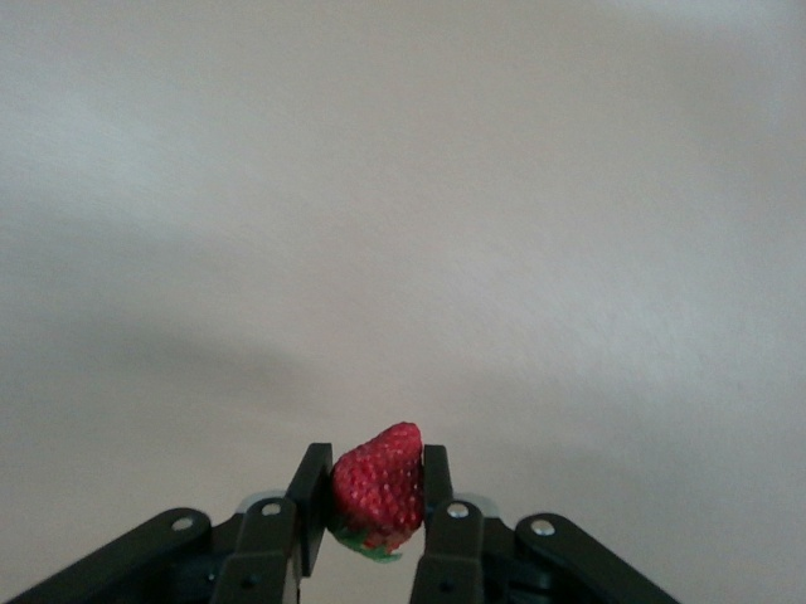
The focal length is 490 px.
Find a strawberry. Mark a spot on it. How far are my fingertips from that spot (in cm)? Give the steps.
Where the fingertips would meet: pixel (376, 491), depth ≈ 16.4 cm
Strawberry: pixel (375, 481), depth ≈ 13.6 cm
Forward = object depth - fingertip depth = 13.6 - 16.4 = -2.8 cm
Right of the fingertips ≈ 0.2 cm
Down from the fingertips ≈ -1.4 cm
Distance = √(forward² + right² + down²) = √((-2.8)² + 0.2² + (-1.4)²) = 3.1 cm
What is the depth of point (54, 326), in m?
0.293
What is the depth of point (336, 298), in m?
0.307
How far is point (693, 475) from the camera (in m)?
0.335
